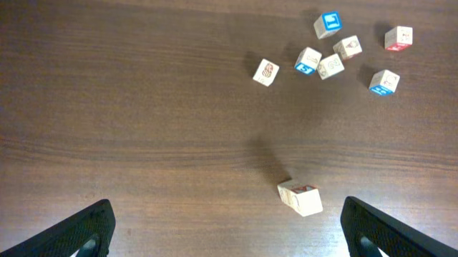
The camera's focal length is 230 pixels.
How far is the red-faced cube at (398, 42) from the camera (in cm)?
39.6
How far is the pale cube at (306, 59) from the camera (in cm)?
38.3
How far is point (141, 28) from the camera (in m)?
0.40
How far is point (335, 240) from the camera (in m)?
0.40
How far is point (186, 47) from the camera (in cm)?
40.2
